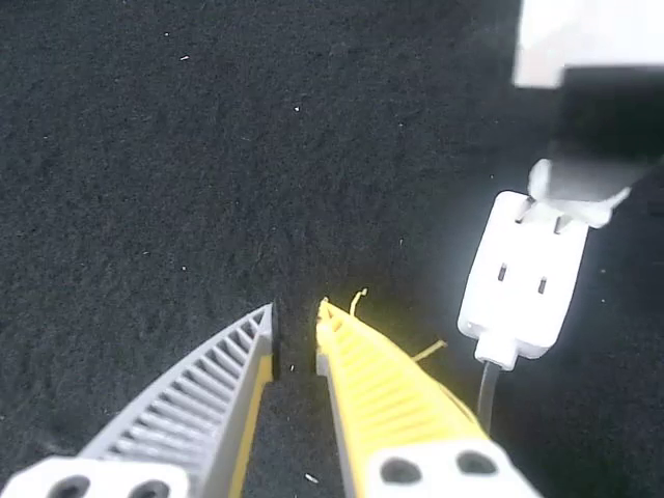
the spot at x=92, y=190 z-depth:
20.4 cm.
the table near x=156, y=126 z-depth:
21.6 cm.
the spot at x=619, y=307 z-depth:
16.1 cm.
the spot at x=564, y=227 z-depth:
15.0 cm.
the spot at x=158, y=173 z-depth:
20.4 cm.
